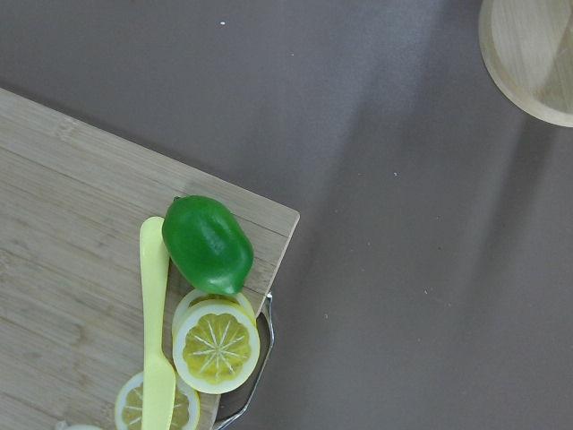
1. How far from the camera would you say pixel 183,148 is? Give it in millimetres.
approximately 321 millimetres
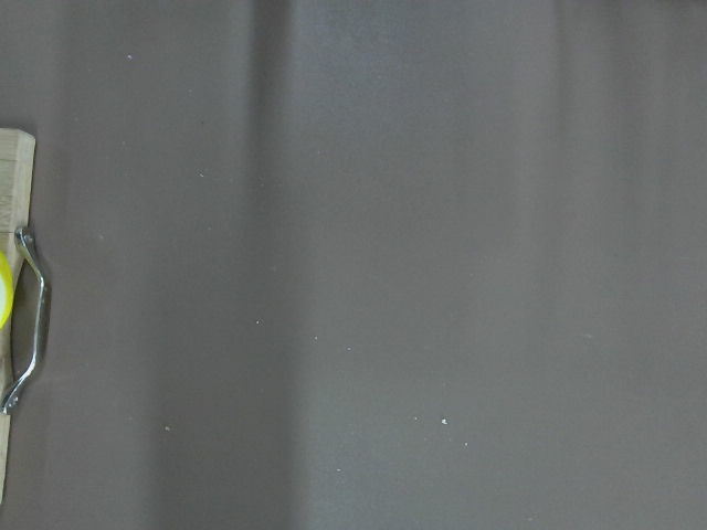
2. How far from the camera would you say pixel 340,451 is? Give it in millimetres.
approximately 324 millimetres
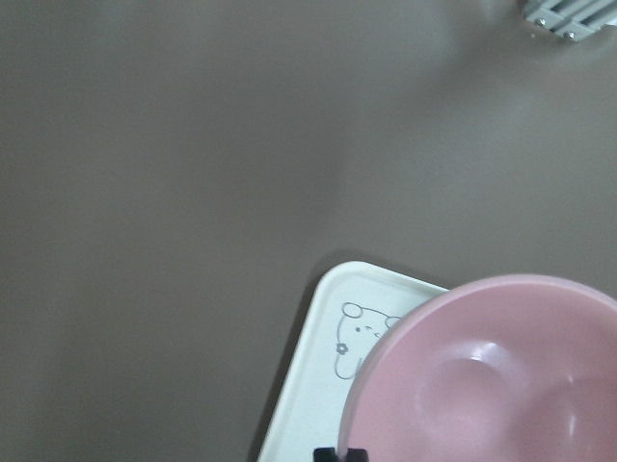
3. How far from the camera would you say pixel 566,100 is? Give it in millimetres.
approximately 433 millimetres
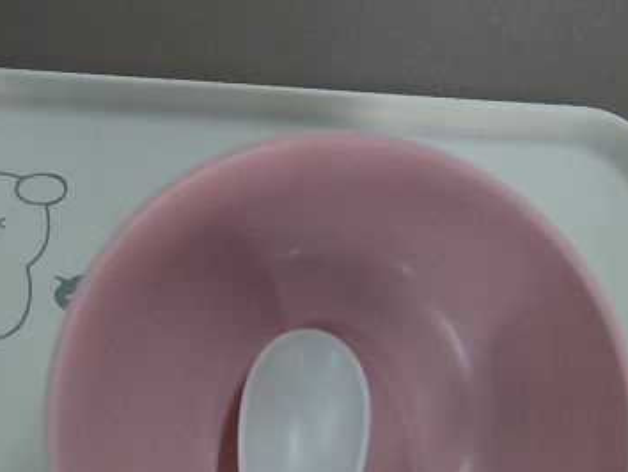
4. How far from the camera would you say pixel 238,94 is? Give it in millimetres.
approximately 297 millimetres
